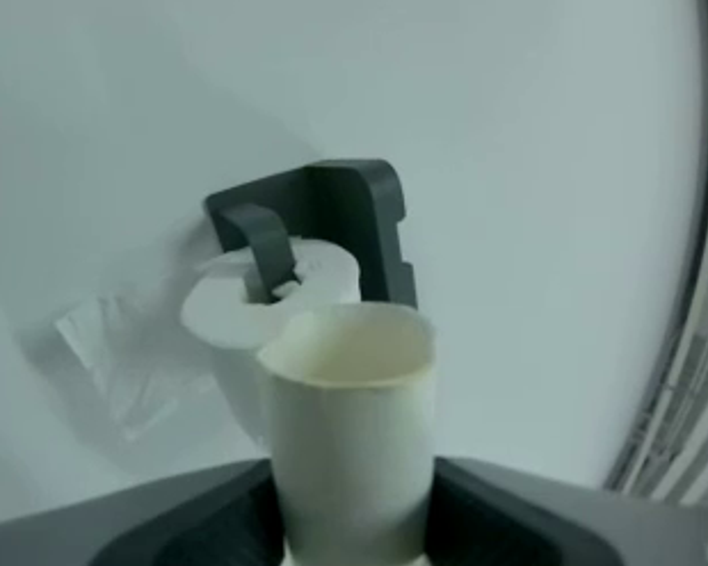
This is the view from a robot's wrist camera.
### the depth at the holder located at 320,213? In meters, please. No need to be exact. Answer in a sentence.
Looking through the camera, the holder located at 320,213 is about 0.26 meters away.

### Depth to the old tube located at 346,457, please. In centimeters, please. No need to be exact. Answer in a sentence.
The old tube located at 346,457 lies at roughly 7 centimeters from the camera.

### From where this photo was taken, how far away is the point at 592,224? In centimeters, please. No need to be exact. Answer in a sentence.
The camera sees the point at 592,224 at a depth of 48 centimeters.

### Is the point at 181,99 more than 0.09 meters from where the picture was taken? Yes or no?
yes

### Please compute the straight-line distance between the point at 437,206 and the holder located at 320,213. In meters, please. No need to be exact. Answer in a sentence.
Taking depth into account, the point at 437,206 and the holder located at 320,213 are 0.12 meters apart.

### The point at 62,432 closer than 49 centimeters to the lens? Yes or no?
yes

